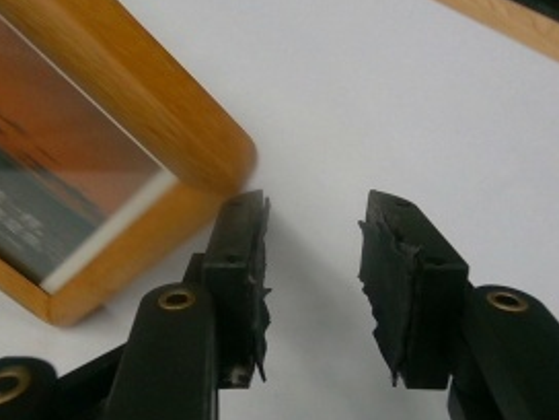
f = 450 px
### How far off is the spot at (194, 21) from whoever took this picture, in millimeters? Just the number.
322

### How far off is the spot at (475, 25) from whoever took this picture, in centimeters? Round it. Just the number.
33

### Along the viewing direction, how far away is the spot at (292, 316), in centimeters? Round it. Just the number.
19

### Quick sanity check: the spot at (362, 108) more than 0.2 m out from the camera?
Yep

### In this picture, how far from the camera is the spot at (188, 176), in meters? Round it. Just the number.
0.12

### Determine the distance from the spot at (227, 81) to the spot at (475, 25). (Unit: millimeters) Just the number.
192

